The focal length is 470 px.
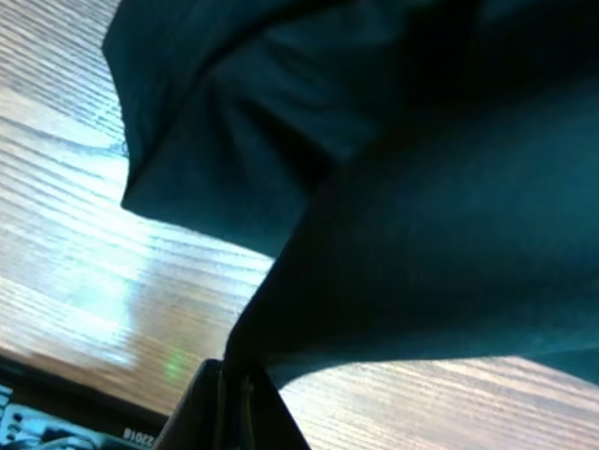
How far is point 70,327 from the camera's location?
0.270m

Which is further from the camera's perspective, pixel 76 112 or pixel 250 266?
pixel 250 266

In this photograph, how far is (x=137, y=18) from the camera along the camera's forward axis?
15.3 centimetres

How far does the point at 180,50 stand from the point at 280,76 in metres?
0.036

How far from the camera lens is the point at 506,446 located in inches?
12.95

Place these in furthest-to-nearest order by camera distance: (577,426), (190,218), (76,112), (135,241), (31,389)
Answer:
1. (577,426)
2. (31,389)
3. (135,241)
4. (190,218)
5. (76,112)

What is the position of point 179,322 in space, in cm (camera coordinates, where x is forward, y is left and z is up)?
(26.2, 6.8, -5.6)

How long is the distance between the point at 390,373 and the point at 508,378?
0.063 meters

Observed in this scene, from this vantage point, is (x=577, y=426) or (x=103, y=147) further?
(x=577, y=426)

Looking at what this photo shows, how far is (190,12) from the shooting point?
15.3cm

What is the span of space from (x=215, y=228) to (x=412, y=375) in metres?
0.154

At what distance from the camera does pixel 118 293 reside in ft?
0.813

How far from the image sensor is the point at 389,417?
1.032 feet

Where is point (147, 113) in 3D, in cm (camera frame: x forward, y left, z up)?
(17.3, 5.8, 4.2)

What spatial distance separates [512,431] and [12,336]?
12.70 inches

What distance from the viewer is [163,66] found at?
0.163 meters

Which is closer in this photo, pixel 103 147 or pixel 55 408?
pixel 103 147

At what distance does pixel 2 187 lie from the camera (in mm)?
203

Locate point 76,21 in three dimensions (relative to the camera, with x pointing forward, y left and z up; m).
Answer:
(0.155, 0.078, 0.072)

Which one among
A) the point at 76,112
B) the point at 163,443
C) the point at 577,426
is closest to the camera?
the point at 163,443

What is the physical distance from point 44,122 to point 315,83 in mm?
111

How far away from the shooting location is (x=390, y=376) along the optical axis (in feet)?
0.935

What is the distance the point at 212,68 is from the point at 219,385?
118mm
